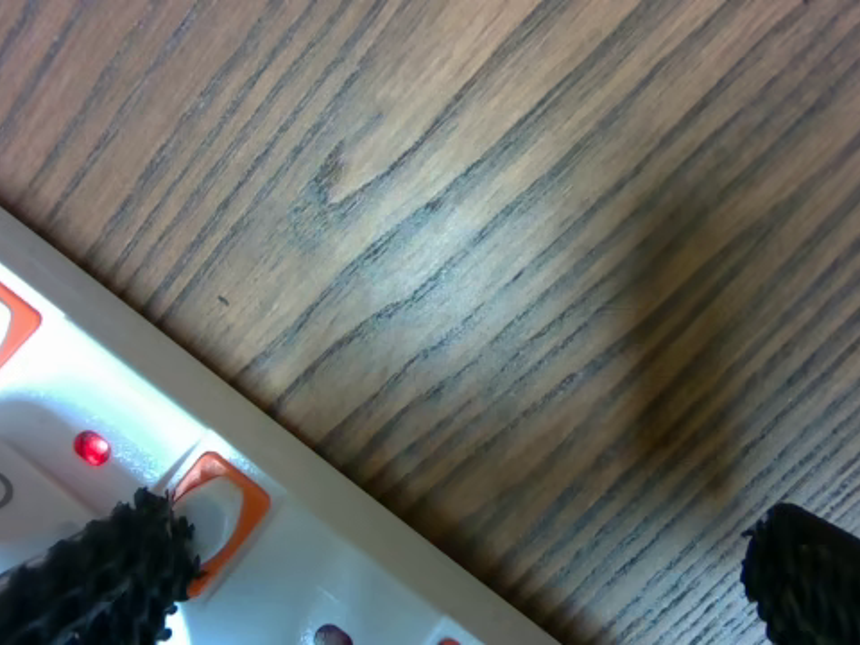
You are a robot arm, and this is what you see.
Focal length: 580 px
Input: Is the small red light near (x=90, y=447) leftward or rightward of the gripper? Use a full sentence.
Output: The lateral correction needed for the small red light near (x=90, y=447) is to the left.
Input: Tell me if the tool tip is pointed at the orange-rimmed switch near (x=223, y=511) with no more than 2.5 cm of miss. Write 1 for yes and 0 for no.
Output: 0
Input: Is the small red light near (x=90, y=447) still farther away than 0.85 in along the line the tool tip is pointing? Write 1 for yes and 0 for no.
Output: 0
